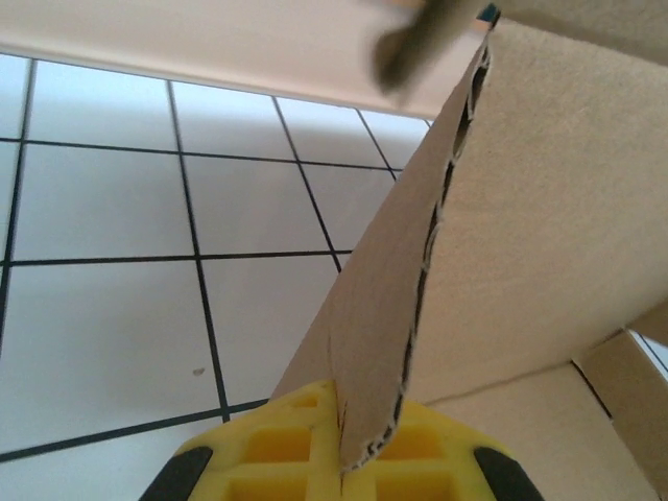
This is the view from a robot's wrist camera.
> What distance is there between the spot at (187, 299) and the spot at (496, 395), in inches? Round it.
~8 in
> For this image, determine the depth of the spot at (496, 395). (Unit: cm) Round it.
~28 cm
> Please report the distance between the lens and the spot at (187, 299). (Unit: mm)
~246 mm
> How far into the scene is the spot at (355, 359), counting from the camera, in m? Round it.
~0.08 m
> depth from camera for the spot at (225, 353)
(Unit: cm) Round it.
~23 cm
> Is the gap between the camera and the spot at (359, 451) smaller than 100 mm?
yes
